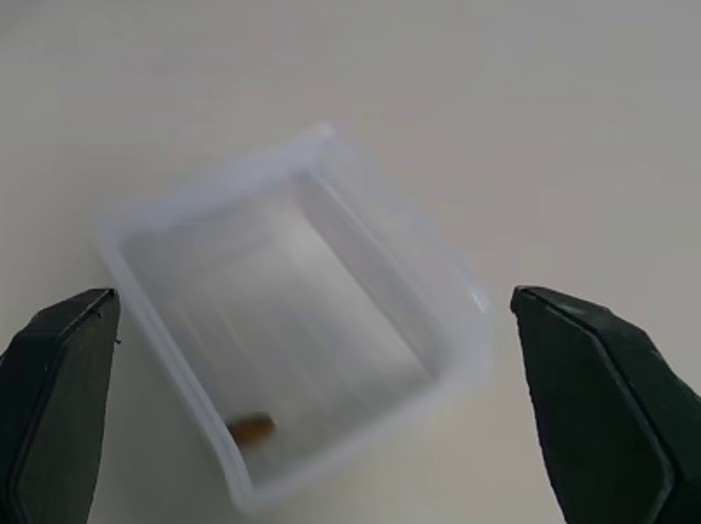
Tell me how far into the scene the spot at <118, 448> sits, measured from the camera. Its depth is about 22.4 cm.
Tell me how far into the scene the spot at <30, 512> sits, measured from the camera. Its depth is about 7.7 cm.
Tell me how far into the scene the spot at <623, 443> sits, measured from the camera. Its depth is about 9.2 cm.
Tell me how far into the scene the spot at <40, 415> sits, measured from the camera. Its depth is about 8.3 cm.
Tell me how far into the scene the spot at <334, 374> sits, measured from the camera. Its depth is about 25.7 cm.
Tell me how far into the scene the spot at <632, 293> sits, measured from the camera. Its depth is about 30.7 cm.
